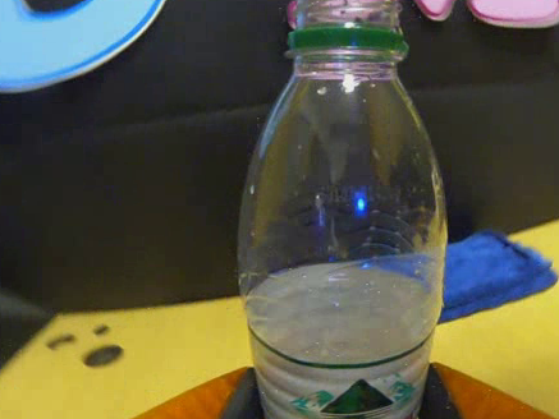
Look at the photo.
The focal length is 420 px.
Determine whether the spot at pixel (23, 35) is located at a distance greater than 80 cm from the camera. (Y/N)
N
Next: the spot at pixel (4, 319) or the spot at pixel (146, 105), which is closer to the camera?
When the spot at pixel (4, 319) and the spot at pixel (146, 105) are compared by distance to the camera, the closer is the spot at pixel (146, 105).
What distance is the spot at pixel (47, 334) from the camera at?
From the look of it, the spot at pixel (47, 334) is 43.3 cm from the camera.
